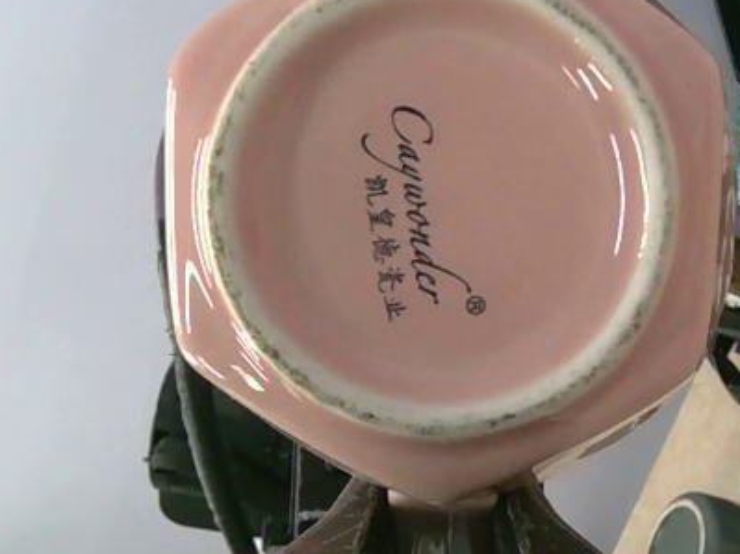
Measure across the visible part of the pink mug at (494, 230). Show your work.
Real span ~ 6.4 cm
Edges: (191, 36), (698, 362)
Span in the image = sqrt((698 - 191)**2 + (362 - 36)**2) = 603 px
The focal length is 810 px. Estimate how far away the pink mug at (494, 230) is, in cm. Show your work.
Distance from the camera = focal length * real span / span in the image = 810 * 6.4 / 603 = 8.6 cm
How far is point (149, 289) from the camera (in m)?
0.69
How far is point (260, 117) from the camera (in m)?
0.08
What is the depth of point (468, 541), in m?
0.12
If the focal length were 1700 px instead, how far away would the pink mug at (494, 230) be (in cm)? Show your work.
Distance from the camera = focal length * real span / span in the image = 1700 * 6.4 / 603 = 18.0 cm
